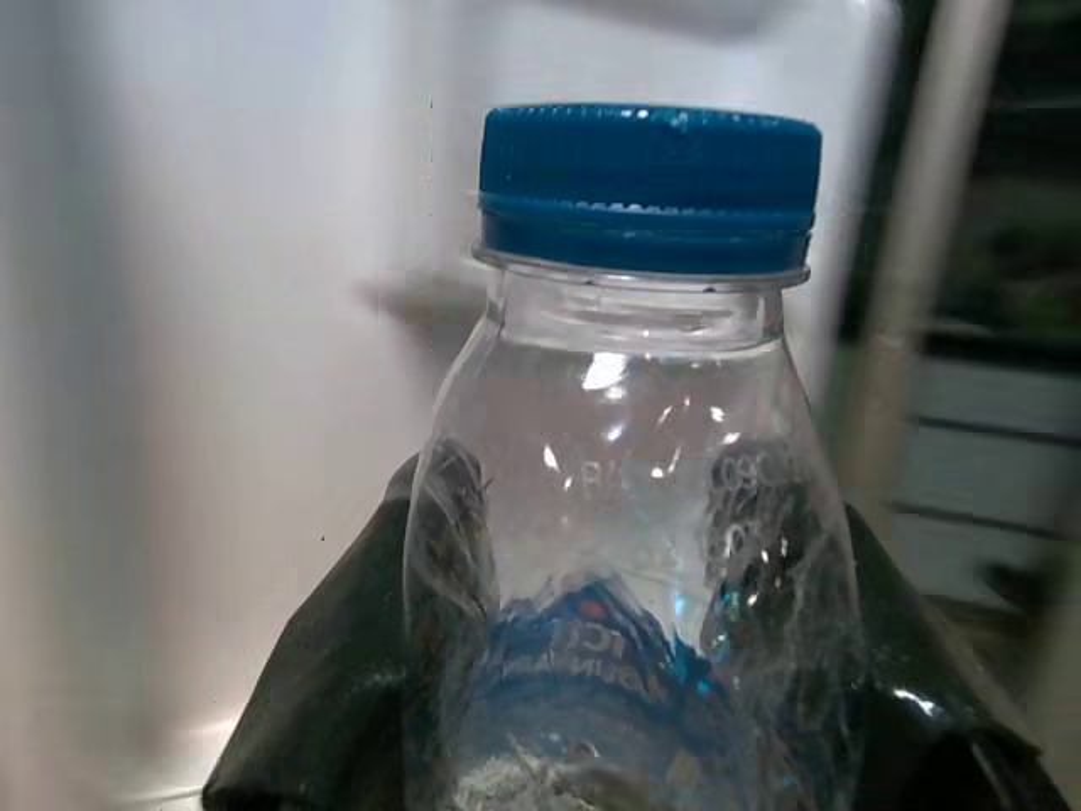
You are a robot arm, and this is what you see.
the blue cap length ... 3 cm.
depth at the blue cap ... 6 cm.
